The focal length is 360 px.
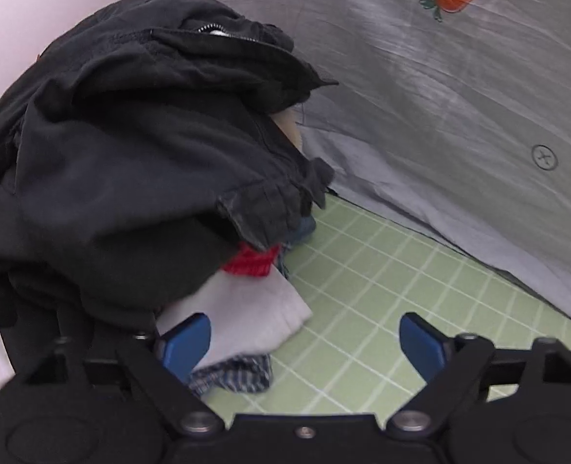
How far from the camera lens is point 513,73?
0.262 metres

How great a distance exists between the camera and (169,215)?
20.9 cm

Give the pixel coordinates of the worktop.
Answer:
(398, 304)

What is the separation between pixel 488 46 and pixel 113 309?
0.380m

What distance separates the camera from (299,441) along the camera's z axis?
0.052 meters

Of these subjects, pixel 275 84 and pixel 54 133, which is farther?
pixel 275 84

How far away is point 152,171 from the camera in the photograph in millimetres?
223

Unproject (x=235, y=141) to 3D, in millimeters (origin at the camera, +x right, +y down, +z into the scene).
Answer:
(-37, -66, 257)

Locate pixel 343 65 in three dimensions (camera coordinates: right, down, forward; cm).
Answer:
(7.0, -20.8, 41.6)

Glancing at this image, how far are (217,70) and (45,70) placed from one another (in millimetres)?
134

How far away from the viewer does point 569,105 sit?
23.2 cm

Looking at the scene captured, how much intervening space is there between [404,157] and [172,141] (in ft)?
0.991

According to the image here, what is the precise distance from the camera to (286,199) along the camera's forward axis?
26.2 centimetres

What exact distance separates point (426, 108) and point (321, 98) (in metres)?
0.167

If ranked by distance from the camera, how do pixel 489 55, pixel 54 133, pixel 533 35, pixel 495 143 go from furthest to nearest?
pixel 495 143 → pixel 489 55 → pixel 533 35 → pixel 54 133

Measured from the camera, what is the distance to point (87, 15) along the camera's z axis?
42.6 cm

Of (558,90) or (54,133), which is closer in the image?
(54,133)

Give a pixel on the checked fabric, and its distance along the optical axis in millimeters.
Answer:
(233, 372), 314 millimeters

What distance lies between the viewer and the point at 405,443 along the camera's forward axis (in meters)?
0.050
